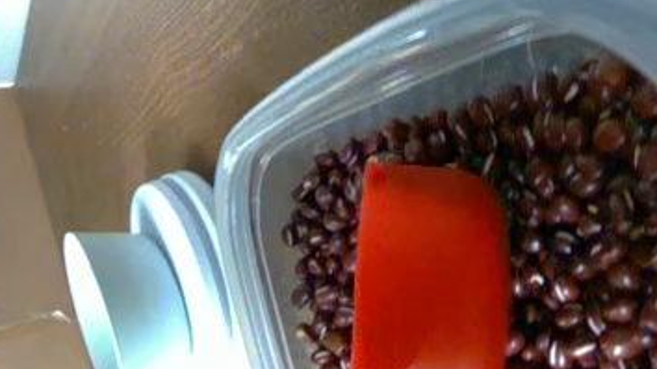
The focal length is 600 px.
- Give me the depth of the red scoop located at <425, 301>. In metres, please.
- Around 0.106 m.
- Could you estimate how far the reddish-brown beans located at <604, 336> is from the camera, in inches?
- Estimated at 4.5 in.
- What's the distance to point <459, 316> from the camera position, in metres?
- Close to 0.107 m.
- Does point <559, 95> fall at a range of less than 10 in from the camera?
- yep
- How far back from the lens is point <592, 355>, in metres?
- Its depth is about 0.117 m.
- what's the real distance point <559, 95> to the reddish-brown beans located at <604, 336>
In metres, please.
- I get 0.049 m.
